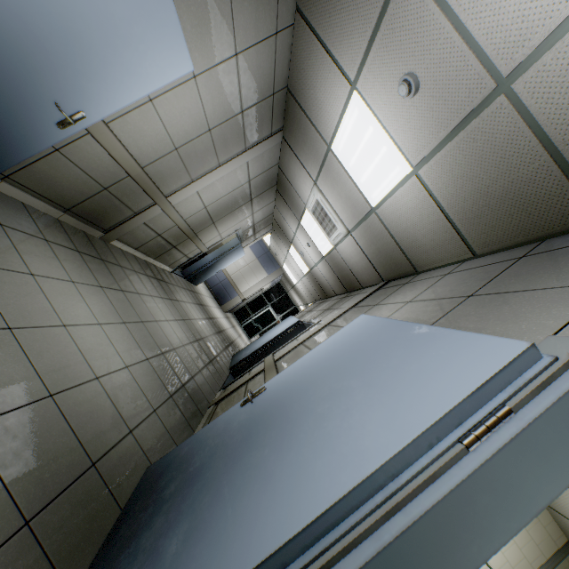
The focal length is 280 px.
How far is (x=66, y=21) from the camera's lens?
174 cm

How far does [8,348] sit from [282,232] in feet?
24.8

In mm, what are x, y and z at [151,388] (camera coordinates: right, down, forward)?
(-1376, 1072, 2945)

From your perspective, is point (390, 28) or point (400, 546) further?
point (390, 28)

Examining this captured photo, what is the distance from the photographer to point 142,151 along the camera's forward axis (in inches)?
128

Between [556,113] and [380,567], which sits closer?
[380,567]

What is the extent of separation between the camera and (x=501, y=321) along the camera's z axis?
4.56ft

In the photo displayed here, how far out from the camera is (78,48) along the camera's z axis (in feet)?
6.17

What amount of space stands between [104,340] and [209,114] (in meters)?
2.75

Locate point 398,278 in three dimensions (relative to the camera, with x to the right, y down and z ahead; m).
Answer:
(1.67, -0.08, 4.16)

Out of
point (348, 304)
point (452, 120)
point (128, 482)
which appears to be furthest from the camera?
point (348, 304)

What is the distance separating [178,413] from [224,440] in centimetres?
169

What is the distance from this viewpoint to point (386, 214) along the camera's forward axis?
3480 mm

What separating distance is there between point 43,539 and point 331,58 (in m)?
3.97

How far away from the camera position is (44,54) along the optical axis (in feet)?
5.93

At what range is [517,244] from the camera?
221 cm

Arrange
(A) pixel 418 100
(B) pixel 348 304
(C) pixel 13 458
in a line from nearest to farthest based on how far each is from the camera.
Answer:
(C) pixel 13 458 → (A) pixel 418 100 → (B) pixel 348 304

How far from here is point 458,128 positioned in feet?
6.85

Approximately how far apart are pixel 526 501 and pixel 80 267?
3832 millimetres

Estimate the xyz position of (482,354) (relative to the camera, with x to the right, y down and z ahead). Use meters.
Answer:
(0.72, 0.26, 1.04)

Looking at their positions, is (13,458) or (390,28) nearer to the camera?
(13,458)

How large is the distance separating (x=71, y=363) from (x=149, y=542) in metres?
1.43

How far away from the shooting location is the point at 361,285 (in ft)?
18.5
